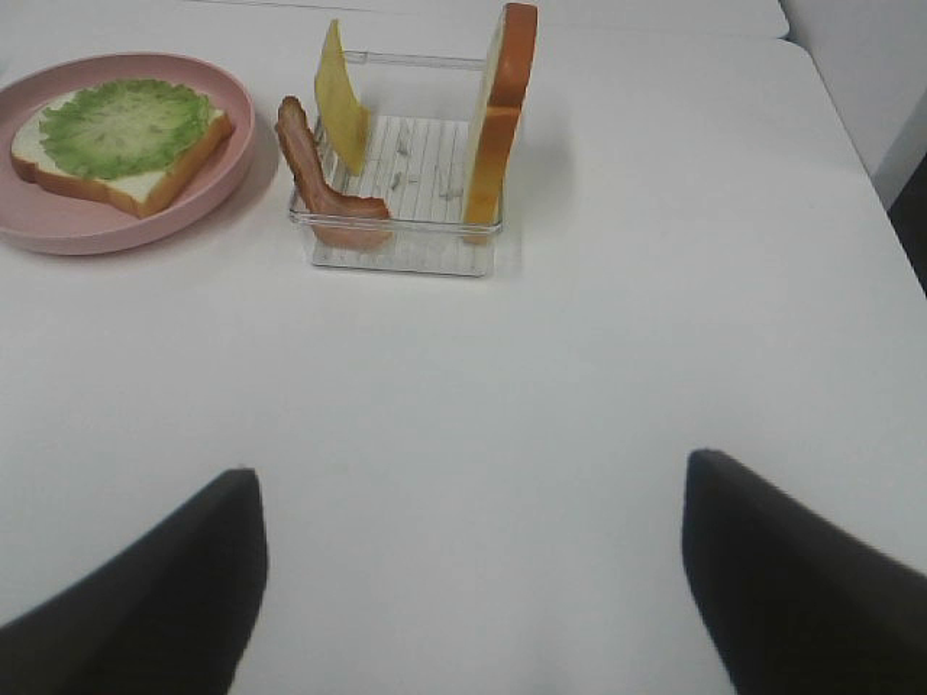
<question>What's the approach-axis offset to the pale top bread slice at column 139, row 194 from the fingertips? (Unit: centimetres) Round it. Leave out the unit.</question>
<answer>38</answer>
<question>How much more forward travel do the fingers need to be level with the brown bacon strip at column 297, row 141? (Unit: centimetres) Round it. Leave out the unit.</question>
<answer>35</answer>
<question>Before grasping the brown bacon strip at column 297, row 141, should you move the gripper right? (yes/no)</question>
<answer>No</answer>
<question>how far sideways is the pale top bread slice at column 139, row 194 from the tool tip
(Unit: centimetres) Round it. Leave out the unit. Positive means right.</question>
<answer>-20</answer>
